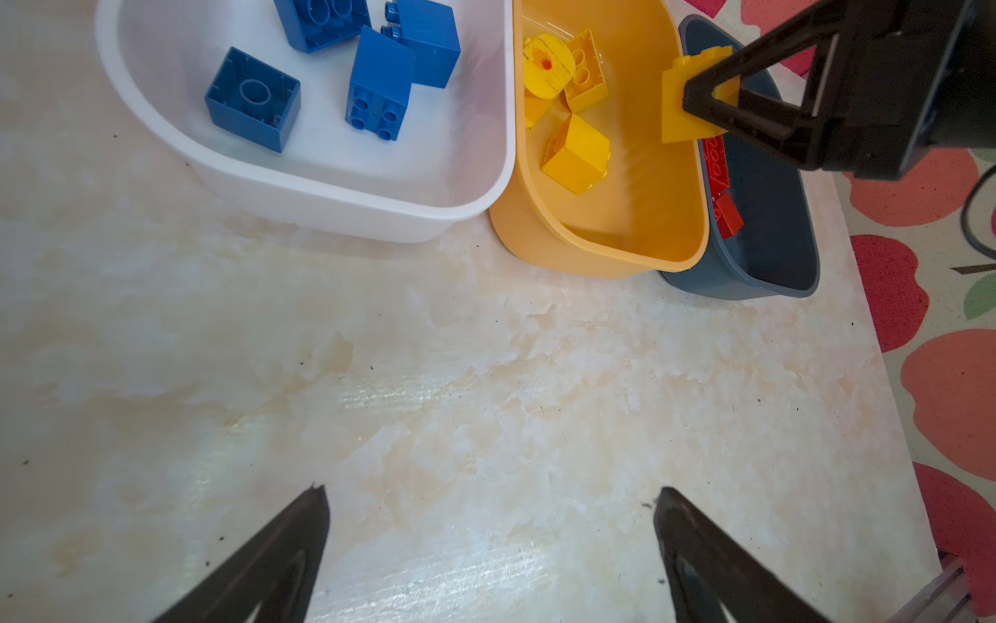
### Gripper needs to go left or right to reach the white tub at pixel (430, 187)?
left

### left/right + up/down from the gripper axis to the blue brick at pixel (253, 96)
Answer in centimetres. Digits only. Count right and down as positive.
(-12.0, -9.7)

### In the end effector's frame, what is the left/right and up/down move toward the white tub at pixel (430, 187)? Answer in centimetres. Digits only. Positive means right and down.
(-3.7, -4.9)

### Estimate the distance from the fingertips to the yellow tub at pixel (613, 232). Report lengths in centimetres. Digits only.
25.8

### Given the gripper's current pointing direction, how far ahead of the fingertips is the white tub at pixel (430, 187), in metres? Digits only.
0.179

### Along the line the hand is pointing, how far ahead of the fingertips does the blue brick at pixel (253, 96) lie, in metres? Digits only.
0.147

